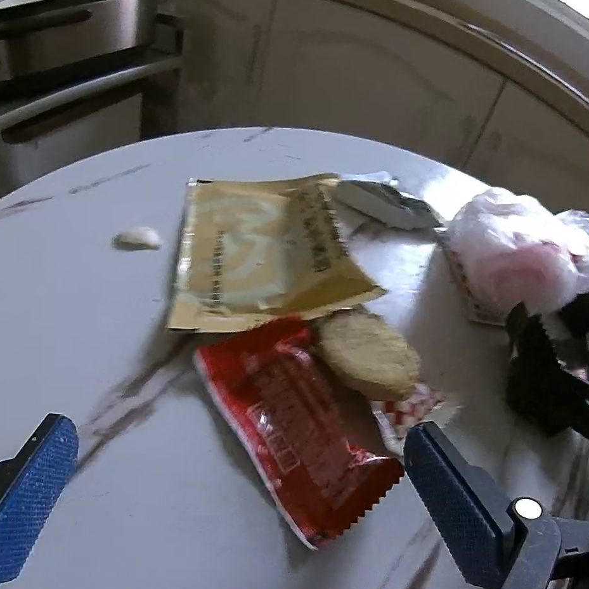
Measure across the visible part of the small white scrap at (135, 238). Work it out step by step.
Physical span ≈ 2.1 cm
Edge pixels: (113, 239), (159, 238)
Span in the image = sqrt((159 - 113)^2 + (239 - 238)^2) = 46 px
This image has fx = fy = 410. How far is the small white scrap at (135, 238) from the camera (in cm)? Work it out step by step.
Distance = focal length * physical span / span in the image = 410 * 2.1 / 46 = 18.7 cm
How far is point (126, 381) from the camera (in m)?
0.135
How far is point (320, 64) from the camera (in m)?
0.581
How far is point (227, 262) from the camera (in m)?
0.166
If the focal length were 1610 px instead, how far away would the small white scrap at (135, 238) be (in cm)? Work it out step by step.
Distance = focal length * physical span / span in the image = 1610 * 2.1 / 46 = 73.5 cm
